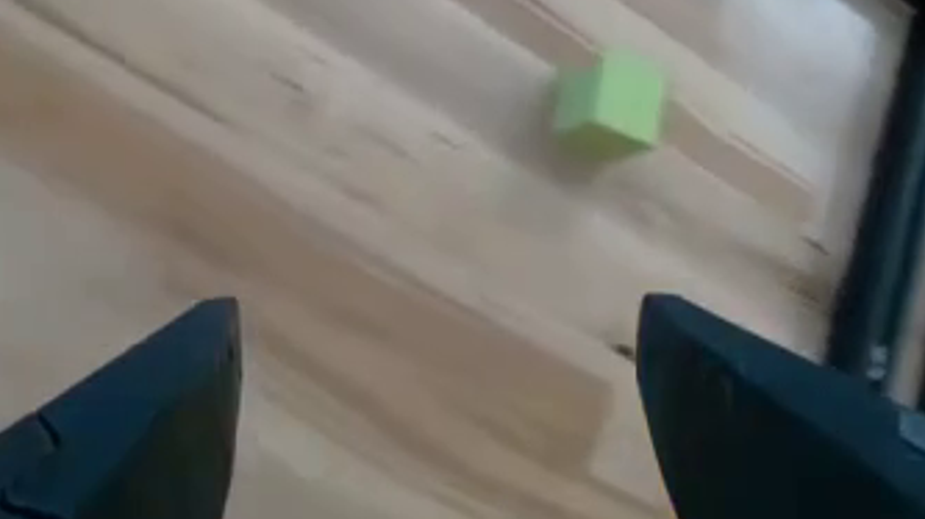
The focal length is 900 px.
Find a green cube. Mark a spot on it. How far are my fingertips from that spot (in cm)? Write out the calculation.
Where the fingertips would meet: pixel (451, 333), depth: about 10.9 cm
Green cube: pixel (612, 104), depth: about 33.0 cm
Forward = object depth - fingertip depth = 33.0 - 10.9 = 22.1 cm
Right of the fingertips: about 8.0 cm
Down from the fingertips: about -4.6 cm
Straight-line distance = sqrt(forward^2 + right^2 + down^2) = sqrt(22.1^2 + 8.0^2 + (-4.6)^2) = 23.9 cm
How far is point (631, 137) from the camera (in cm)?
33.1
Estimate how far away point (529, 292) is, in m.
0.34
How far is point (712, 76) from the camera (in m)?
0.39
